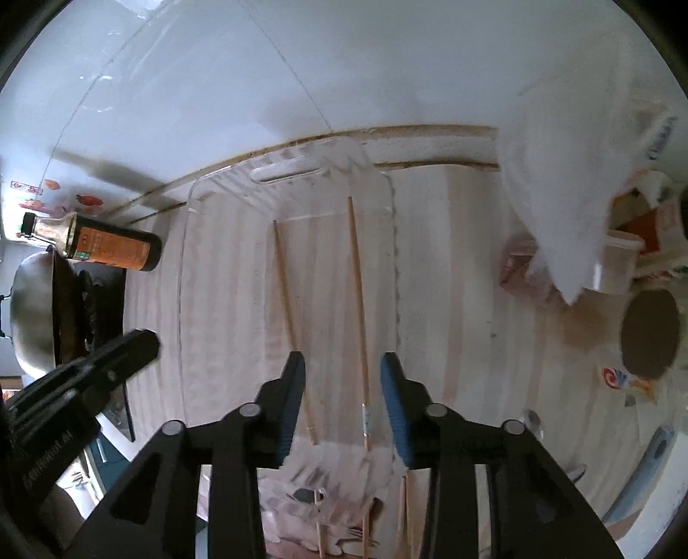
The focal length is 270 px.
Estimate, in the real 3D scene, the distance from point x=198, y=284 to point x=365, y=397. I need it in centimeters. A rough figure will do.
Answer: 25 centimeters
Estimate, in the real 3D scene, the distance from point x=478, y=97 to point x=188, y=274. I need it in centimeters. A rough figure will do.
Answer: 38 centimeters
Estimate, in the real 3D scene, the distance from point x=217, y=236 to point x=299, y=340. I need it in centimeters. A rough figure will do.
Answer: 17 centimeters
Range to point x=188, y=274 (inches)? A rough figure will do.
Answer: 13 inches
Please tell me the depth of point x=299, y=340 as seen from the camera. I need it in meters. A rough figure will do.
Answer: 0.26 meters
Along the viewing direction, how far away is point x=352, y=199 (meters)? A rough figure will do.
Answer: 0.25 meters
